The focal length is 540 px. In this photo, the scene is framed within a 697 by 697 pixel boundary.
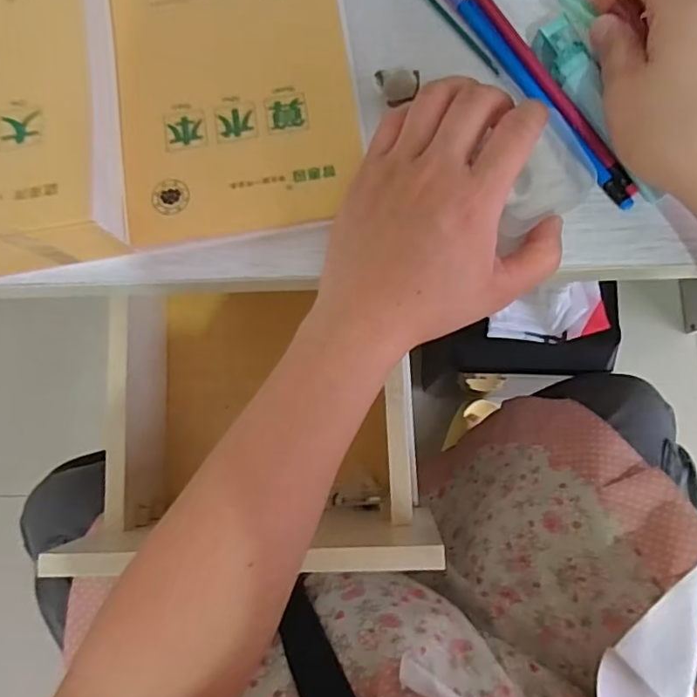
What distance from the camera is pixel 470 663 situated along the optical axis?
0.382 metres

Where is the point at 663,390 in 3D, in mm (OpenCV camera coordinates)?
(605, 80, 1023)

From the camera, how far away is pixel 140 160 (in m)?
0.288

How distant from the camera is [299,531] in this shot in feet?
0.832

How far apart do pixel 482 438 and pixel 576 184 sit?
40.8 cm

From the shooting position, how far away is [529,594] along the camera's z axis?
17.74 inches

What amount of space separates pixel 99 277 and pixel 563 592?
1.400ft

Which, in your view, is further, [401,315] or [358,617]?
[358,617]

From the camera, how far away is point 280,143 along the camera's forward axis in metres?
0.289

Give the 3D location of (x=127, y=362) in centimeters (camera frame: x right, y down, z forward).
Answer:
(-19.4, 1.2, 47.6)

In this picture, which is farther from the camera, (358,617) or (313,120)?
(358,617)

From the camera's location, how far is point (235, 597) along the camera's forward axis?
0.774 ft

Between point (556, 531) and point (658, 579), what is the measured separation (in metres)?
0.083

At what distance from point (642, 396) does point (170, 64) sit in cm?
50.8

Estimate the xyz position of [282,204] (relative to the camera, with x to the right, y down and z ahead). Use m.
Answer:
(-0.035, -0.077, 0.286)

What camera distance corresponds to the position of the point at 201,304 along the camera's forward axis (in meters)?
0.569

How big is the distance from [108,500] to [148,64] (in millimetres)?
341

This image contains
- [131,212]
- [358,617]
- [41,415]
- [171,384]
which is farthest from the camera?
[41,415]

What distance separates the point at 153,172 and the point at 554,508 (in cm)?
42.7

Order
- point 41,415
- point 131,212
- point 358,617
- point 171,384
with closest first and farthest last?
point 131,212 → point 358,617 → point 171,384 → point 41,415

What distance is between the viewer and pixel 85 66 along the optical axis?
0.882ft

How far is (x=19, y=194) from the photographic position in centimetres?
25.1

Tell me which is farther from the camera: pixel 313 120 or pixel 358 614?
pixel 358 614
